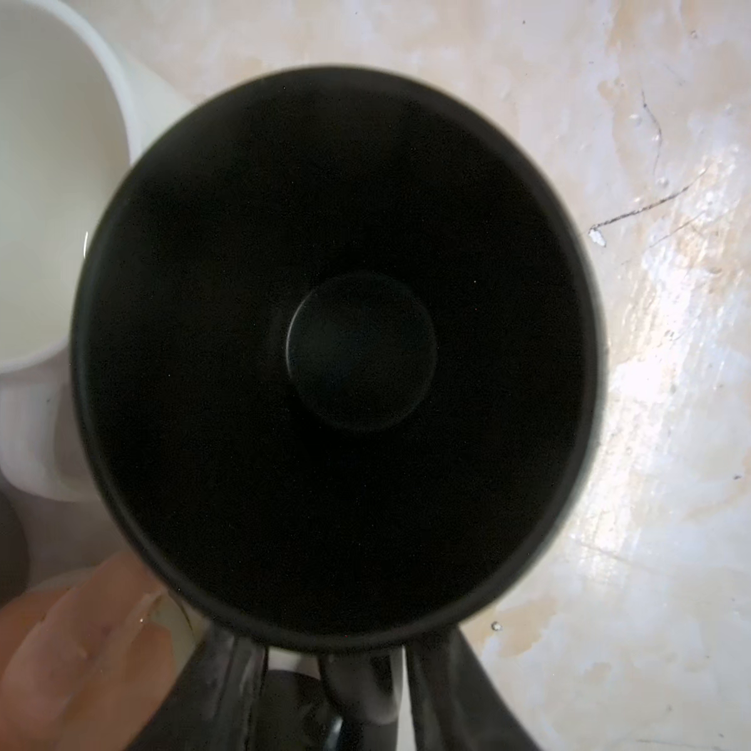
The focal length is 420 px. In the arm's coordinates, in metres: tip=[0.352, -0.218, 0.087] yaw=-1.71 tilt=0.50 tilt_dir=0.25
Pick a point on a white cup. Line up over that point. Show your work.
White cup: pixel (2, 116)
Spot straight below the gripper: (361, 490)
Gap right in the picture ≈ -0.095 m
Gap up in the picture ≈ 0.114 m
Picture right, in the arm's axes = (cos(yaw), sin(yaw)) = (cos(-1.71), sin(-1.71)) = (-0.139, -0.990)
Picture up, in the arm's axes = (-sin(yaw), cos(yaw)) = (0.990, -0.139)
Move = gap right × picture right + gap up × picture up = -0.095 × (-0.139, -0.990) + 0.114 × (0.990, -0.139) = (0.126, 0.078) m
New position = tip + move = (0.352, -0.218) + (0.126, 0.078) = (0.478, -0.140) m
Length of the move = √(0.126² + 0.078²) = 0.148 m
Already lined up (within 0.02 m)? 0.148 ≥ 0.02, so no
